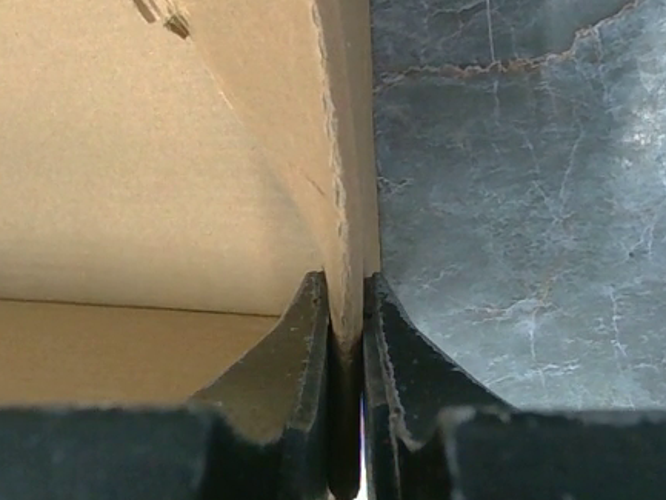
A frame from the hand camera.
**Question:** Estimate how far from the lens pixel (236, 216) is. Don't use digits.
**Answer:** Eighteen centimetres

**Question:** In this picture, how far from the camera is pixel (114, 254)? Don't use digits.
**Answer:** Nineteen centimetres

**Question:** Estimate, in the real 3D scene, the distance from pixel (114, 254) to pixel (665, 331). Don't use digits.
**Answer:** Fifteen centimetres

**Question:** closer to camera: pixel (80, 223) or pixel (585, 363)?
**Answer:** Pixel (585, 363)

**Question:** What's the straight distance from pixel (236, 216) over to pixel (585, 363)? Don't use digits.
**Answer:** Ten centimetres

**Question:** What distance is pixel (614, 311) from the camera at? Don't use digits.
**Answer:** Sixteen centimetres

